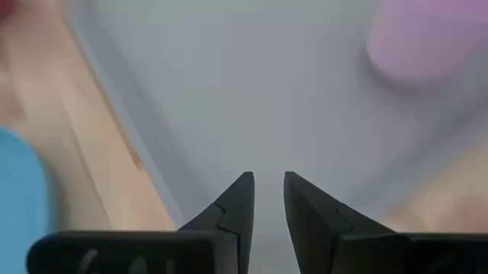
Q1. Is the target, the round blue plate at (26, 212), left or right of where the fingers are?
Options: left | right
A1. left

Q2. Robot, how far forward along the tool axis is the pink cup from your fingertips?
Options: 29mm | 194mm | 55mm | 103mm
A2. 103mm

Q3. can u tell if the pink cup is left or right of gripper
Options: left | right
A3. right

